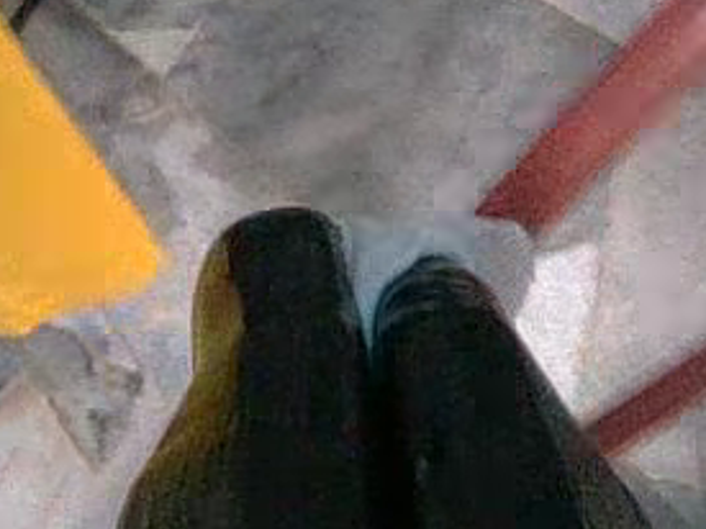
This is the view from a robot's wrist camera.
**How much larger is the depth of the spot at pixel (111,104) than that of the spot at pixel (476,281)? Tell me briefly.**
1.028 m more distance.

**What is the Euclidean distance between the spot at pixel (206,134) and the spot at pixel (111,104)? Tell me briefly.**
About 0.142 m, straight-line.

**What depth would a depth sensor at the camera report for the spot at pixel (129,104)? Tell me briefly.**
Around 1.105 m.

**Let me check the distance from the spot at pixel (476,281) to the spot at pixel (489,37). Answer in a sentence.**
That's roughly 0.925 m.

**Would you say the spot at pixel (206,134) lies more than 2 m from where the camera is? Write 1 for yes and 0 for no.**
0

